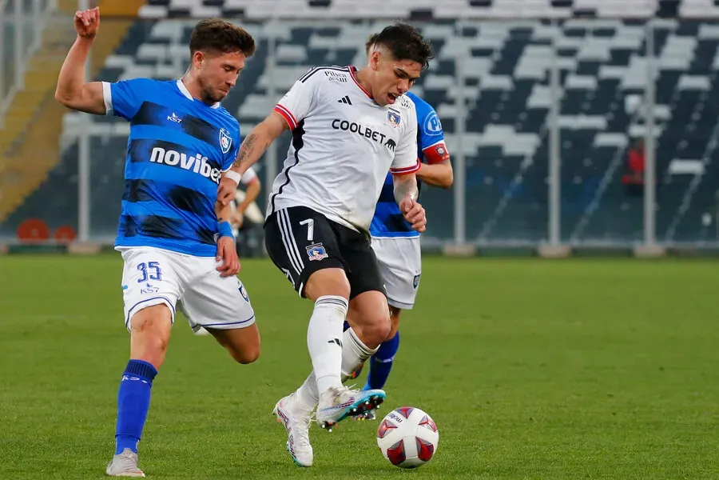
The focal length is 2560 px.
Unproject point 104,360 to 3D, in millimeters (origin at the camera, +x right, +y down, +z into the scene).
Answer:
(-2026, 954, 20297)

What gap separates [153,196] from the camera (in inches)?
453

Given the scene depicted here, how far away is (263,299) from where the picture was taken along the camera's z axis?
33.2 m

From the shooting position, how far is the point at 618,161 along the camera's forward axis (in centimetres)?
6037

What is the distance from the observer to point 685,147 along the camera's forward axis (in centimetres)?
6050

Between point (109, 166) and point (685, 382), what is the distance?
44495 millimetres

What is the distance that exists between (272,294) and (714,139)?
89.8ft

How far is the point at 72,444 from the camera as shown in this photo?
12.5m

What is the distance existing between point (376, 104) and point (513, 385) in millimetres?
5627

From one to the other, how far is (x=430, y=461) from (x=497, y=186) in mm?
48978

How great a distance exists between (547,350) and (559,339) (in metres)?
1.74

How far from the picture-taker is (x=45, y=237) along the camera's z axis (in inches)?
2373

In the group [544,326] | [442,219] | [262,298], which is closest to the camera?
[544,326]

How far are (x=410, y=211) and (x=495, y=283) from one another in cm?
2705

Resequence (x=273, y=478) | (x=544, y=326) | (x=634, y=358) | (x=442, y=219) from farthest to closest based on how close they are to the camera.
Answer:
(x=442, y=219) → (x=544, y=326) → (x=634, y=358) → (x=273, y=478)

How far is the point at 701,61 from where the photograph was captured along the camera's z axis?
6228 cm

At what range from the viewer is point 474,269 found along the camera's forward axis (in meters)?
47.4

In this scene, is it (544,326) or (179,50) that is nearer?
(544,326)

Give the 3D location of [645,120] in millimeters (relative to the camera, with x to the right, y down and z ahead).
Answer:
(6832, -2849, 61000)

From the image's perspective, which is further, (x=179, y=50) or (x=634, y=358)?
(x=179, y=50)

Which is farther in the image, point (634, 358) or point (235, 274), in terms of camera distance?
point (634, 358)

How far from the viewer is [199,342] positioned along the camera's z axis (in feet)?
77.4

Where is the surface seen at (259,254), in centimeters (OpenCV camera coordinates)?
(-220, 31, 5619)
